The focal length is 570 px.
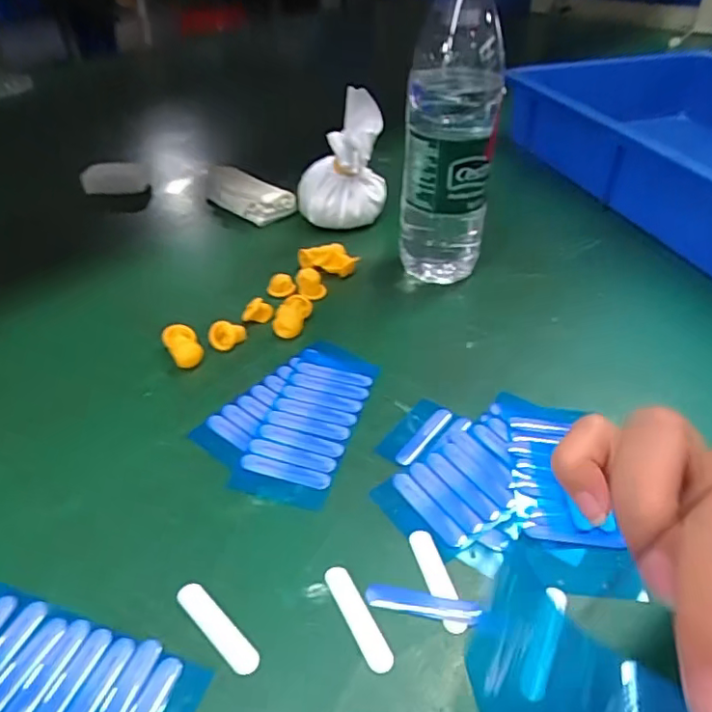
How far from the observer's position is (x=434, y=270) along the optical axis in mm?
465

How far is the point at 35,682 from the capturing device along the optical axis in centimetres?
23.6

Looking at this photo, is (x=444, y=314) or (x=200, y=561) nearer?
(x=200, y=561)

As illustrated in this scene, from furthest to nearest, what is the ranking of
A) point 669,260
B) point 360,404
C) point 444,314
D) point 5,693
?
1. point 669,260
2. point 444,314
3. point 360,404
4. point 5,693

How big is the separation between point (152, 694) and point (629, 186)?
1.731ft

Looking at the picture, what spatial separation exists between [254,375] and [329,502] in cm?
11.5

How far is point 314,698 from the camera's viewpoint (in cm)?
23.2

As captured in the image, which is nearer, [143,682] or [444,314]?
[143,682]

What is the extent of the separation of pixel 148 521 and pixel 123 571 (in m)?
0.028

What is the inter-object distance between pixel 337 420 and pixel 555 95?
46.1 cm

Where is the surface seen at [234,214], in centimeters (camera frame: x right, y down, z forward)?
(-11.5, -13.4, 54.0)

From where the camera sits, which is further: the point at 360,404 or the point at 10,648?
the point at 360,404

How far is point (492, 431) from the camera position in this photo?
0.335 m

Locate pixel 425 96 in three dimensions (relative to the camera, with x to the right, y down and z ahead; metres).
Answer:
(0.048, -0.179, 0.394)

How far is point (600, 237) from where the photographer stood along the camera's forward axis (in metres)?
0.506

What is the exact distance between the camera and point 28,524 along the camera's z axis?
0.961 ft

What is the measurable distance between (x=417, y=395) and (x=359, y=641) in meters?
0.156

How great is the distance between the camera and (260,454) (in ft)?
1.067

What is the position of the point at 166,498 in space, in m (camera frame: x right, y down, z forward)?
(-0.101, 0.076, 0.305)

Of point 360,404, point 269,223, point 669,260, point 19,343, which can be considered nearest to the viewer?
point 360,404

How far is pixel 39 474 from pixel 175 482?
78mm

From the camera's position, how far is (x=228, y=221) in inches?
21.19

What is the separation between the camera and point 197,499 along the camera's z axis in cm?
30.5
